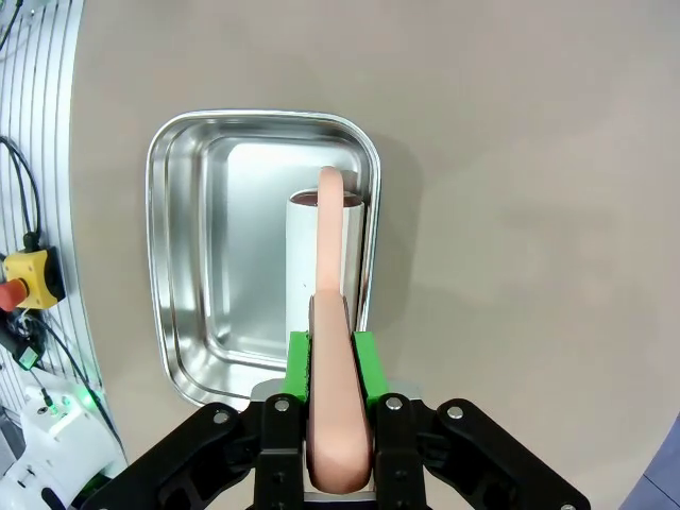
The distance between the lens and the small rectangular steel pan located at (x=186, y=267) is 24.5 centimeters.
The distance from the camera to pixel (x=549, y=456) is 28.7 centimeters.
The small rectangular steel pan located at (x=186, y=267) and pixel (x=533, y=381) are 27.1 centimeters apart.
